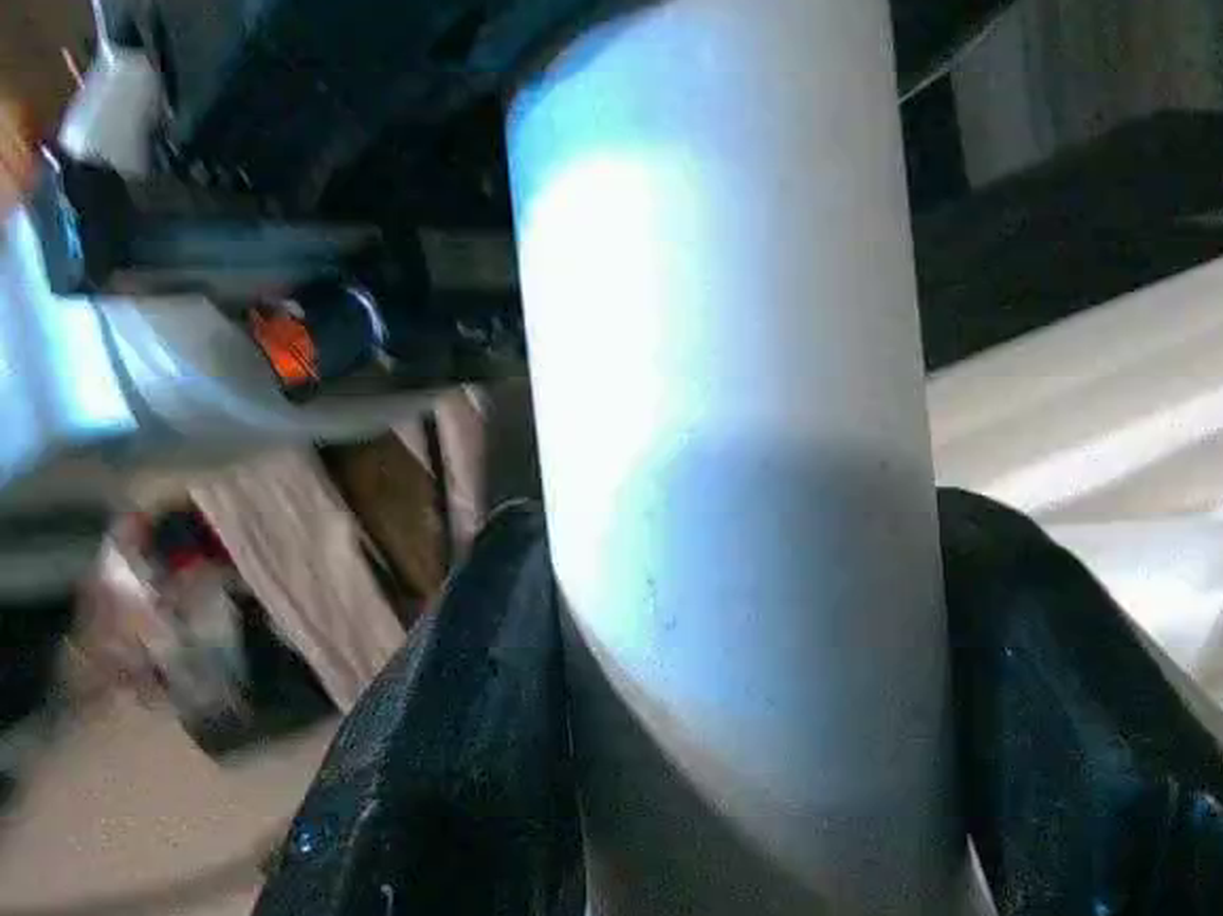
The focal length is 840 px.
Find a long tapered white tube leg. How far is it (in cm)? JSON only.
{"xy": [707, 142], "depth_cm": 7.3}
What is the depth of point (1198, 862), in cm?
5.6
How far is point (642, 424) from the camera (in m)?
0.076
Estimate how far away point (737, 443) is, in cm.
7.4
